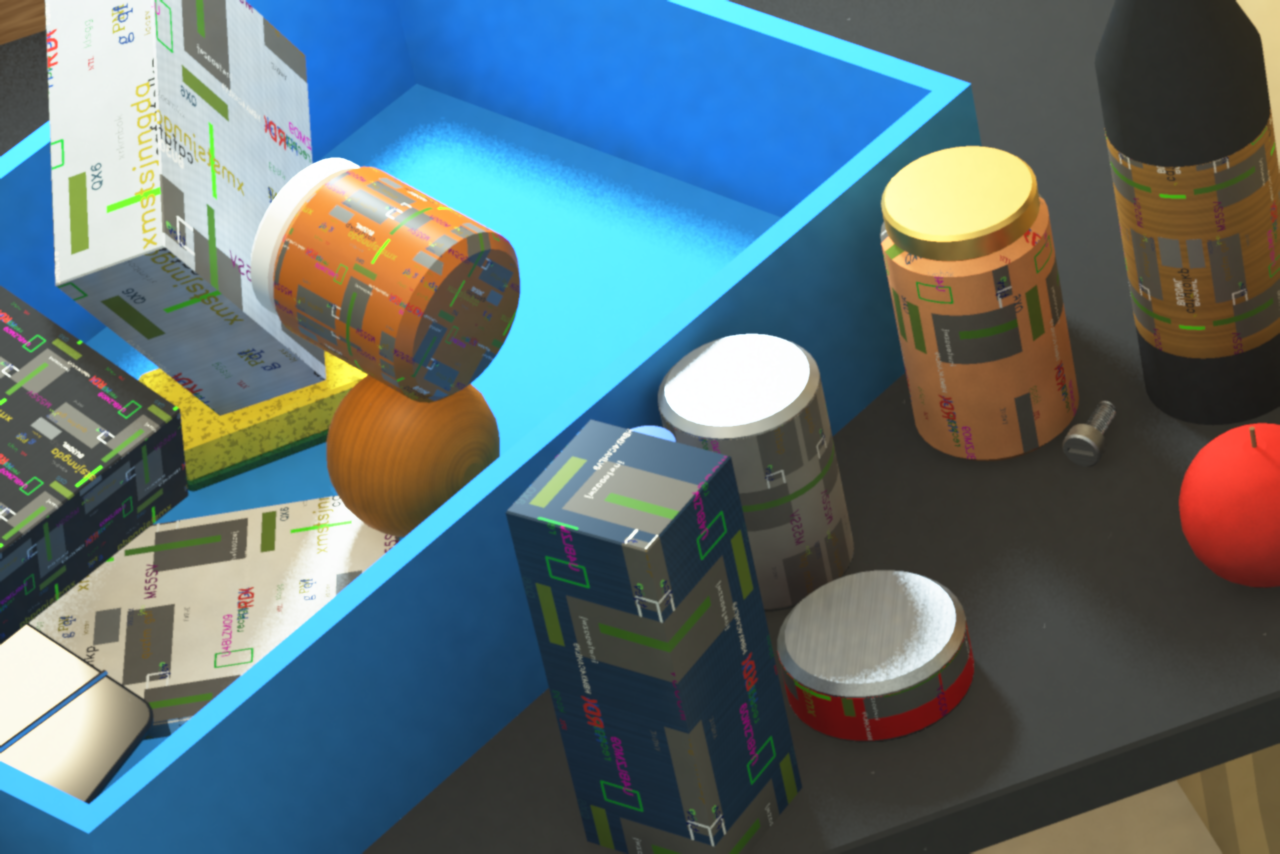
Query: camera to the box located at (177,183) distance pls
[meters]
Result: approx. 2.61 m
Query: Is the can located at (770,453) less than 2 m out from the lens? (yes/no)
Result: no
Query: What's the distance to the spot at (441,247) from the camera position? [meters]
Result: approx. 2.56 m
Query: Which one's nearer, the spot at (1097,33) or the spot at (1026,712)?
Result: the spot at (1026,712)
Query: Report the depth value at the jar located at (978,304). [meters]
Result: approx. 2.57 m
